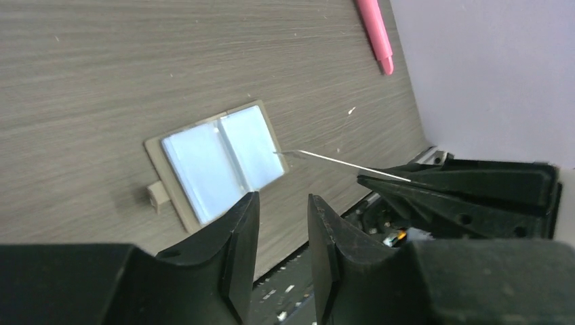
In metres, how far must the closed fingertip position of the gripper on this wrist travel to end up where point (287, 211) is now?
0.25

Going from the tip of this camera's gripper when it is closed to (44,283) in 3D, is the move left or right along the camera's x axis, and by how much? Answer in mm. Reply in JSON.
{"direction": "left", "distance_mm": 23}

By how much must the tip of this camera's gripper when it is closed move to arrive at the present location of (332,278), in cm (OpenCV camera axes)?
(1.4, 0.9, -8.0)

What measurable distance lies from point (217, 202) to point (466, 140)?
64.8 cm

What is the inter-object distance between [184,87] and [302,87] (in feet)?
0.62

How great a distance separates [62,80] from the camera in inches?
9.58

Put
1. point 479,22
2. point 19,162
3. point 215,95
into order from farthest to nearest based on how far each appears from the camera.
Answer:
point 479,22 → point 215,95 → point 19,162

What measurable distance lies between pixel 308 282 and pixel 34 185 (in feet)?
1.07

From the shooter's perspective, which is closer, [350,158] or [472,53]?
[350,158]

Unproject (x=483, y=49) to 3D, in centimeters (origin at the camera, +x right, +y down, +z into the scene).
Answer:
(42.2, -24.4, 62.2)

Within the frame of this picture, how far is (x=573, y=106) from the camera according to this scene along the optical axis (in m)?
0.56

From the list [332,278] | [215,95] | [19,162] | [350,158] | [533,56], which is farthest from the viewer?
[533,56]

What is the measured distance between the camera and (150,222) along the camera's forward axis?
0.28 meters

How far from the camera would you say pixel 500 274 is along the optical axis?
0.106 ft

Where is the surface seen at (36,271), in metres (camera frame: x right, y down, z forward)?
(-0.028, 0.012, 0.032)

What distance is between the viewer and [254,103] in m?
0.37

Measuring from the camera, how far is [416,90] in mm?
738

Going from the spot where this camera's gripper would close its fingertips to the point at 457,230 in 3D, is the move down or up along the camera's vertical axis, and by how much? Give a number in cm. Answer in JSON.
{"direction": "down", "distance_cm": 3.6}

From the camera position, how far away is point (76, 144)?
0.803 feet

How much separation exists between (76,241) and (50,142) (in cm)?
8.3

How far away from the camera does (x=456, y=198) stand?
0.703 ft

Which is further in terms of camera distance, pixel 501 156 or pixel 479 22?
pixel 501 156

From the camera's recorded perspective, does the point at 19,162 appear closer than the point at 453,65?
Yes

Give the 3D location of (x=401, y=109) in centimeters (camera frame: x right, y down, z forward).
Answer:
(25.8, -12.3, 66.3)

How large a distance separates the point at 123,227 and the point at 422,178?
25.7 centimetres

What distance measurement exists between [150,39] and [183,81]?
0.166 ft

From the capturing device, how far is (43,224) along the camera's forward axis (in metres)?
0.23
